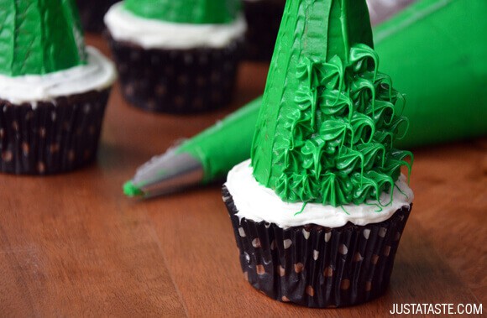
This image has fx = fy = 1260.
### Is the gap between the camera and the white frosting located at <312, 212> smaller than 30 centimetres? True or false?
false

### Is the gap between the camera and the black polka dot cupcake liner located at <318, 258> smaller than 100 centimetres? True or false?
true

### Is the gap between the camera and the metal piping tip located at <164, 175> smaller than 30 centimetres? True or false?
false

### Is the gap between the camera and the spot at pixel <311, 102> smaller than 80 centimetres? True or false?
true

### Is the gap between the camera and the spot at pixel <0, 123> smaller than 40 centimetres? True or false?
false

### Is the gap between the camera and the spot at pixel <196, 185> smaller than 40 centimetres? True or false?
false

